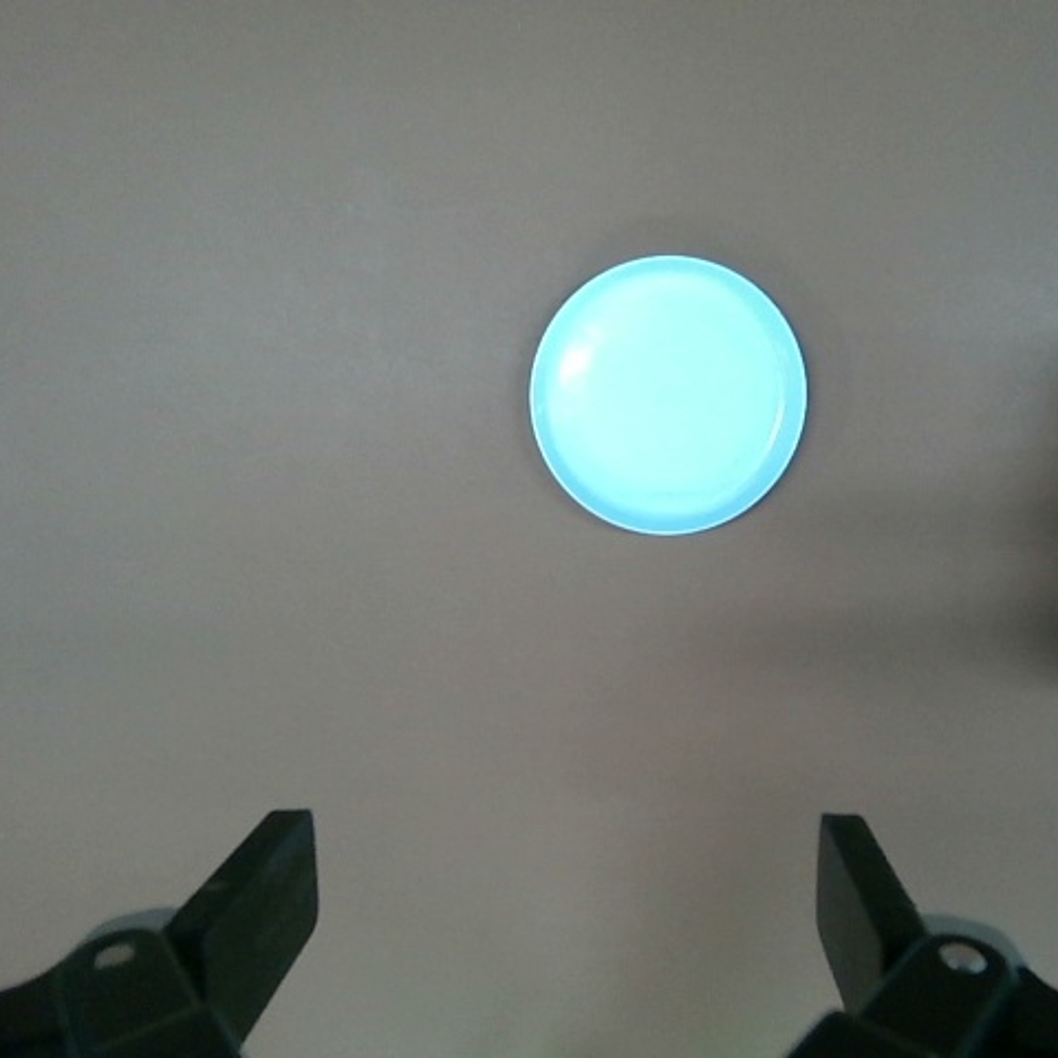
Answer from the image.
As far as I can tell, the blue plate is 0.58 metres from the camera.
The width of the blue plate is 0.19 metres.
